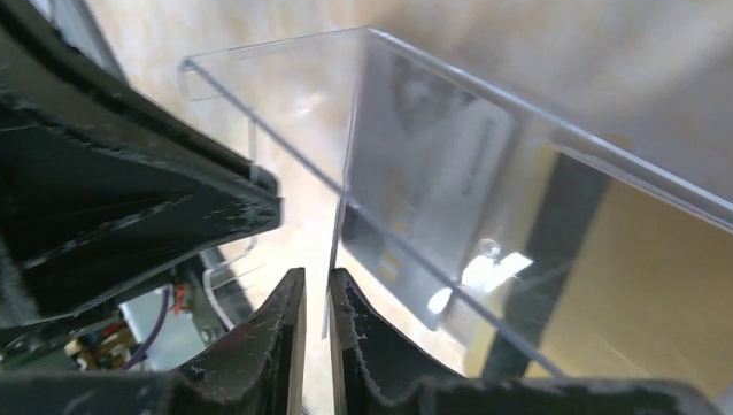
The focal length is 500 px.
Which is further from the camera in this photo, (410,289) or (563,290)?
(410,289)

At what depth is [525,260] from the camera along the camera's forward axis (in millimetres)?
143

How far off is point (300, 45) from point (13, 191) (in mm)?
111

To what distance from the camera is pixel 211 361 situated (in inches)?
3.06

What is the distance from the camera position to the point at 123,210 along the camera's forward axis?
0.449 ft

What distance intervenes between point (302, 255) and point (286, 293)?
0.139m

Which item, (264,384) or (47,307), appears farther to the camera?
(47,307)

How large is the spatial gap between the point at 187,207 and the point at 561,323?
0.113m

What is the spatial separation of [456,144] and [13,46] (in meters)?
0.114

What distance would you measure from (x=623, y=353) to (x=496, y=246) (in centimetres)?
4.2

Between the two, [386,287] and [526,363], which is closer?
[526,363]

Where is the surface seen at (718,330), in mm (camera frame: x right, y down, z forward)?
(75, 26, 110)

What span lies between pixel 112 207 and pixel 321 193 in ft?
0.316

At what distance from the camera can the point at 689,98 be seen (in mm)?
99

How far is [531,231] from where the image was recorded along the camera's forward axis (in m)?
0.138

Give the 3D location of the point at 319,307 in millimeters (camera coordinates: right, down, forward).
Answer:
(-25, 52, 259)

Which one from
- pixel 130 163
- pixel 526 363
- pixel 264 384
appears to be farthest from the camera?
pixel 526 363

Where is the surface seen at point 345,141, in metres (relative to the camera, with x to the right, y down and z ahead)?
(-0.009, -0.025, 0.190)

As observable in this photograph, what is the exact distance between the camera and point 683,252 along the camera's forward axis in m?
0.110

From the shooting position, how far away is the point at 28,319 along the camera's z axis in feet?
0.426

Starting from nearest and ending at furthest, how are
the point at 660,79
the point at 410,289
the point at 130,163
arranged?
the point at 660,79
the point at 130,163
the point at 410,289

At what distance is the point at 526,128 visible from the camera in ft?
0.421

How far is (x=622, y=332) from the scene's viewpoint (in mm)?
128
